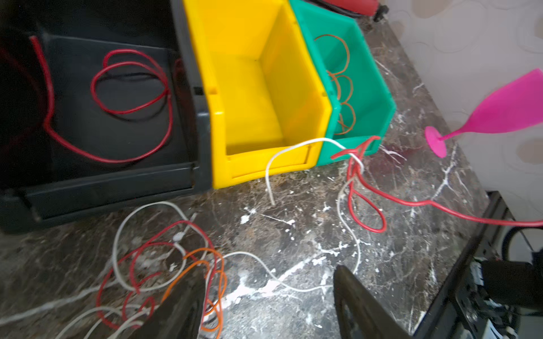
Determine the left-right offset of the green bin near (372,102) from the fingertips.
Right: 14.2 centimetres.
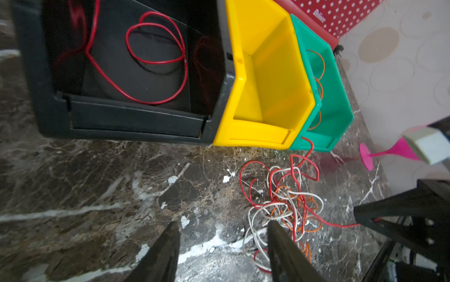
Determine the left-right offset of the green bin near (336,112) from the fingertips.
Right: 19.6 centimetres.
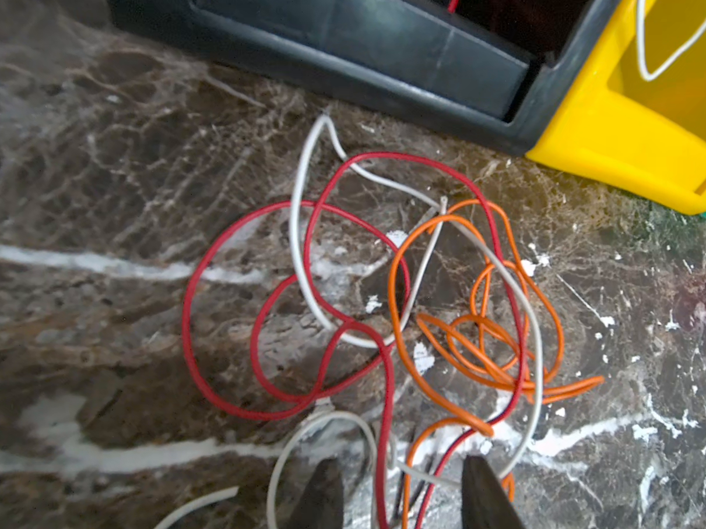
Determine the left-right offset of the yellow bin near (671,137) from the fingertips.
Right: 10.9 centimetres.
